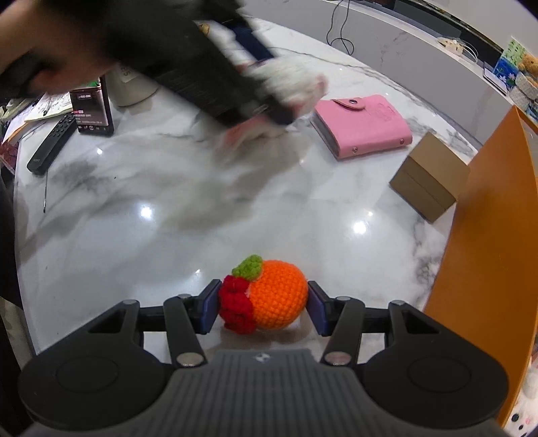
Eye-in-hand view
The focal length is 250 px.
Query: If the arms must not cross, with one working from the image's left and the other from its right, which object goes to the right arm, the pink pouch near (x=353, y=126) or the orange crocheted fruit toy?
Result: the pink pouch
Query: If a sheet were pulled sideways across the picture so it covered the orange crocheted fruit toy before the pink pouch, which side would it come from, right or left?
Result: left
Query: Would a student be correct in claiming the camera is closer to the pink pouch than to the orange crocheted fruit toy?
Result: no
